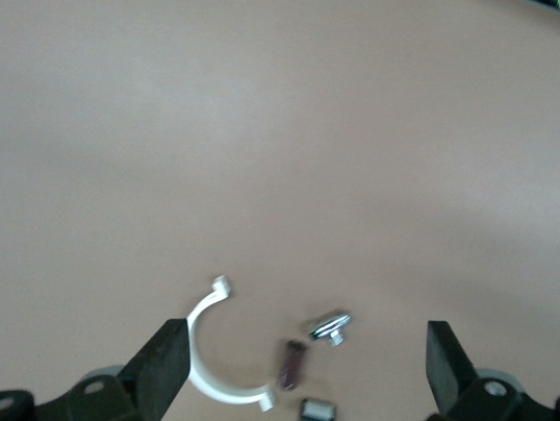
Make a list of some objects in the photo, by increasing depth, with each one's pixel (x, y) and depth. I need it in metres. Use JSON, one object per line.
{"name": "silver metal fitting", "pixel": [329, 326], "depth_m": 0.558}
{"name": "white curved plastic part", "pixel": [202, 378], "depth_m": 0.568}

